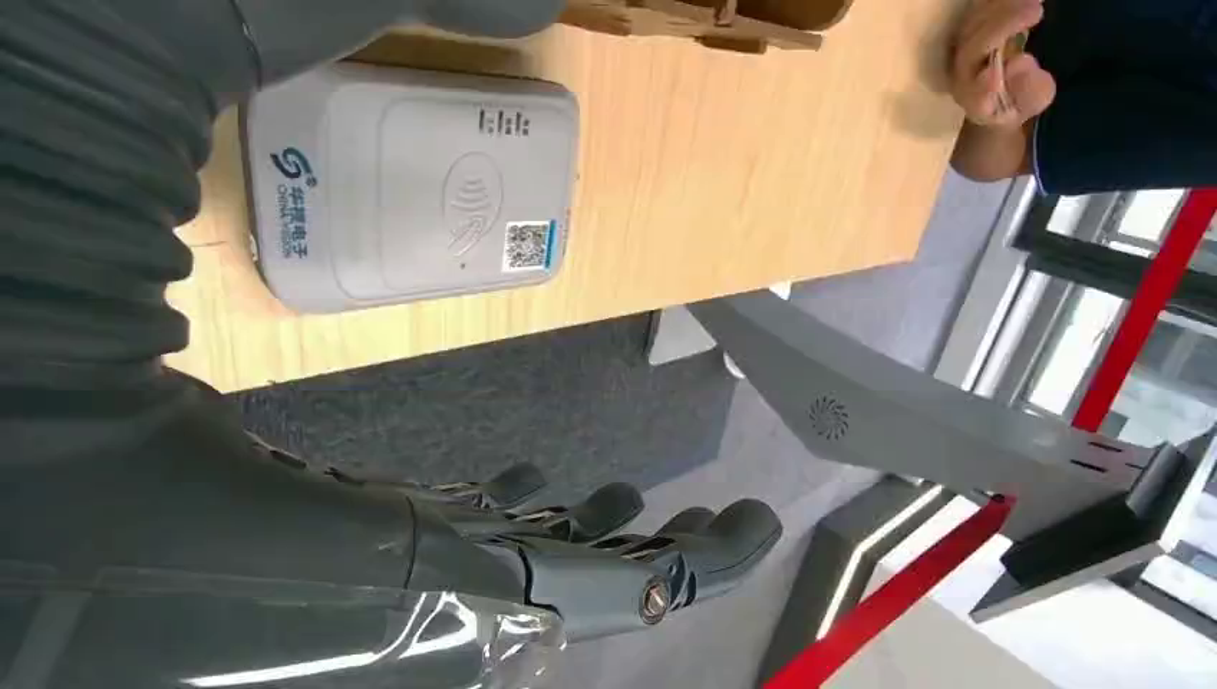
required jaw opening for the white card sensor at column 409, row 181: 87 mm.
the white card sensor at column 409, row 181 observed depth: 231 mm.
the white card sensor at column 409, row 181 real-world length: 130 mm.
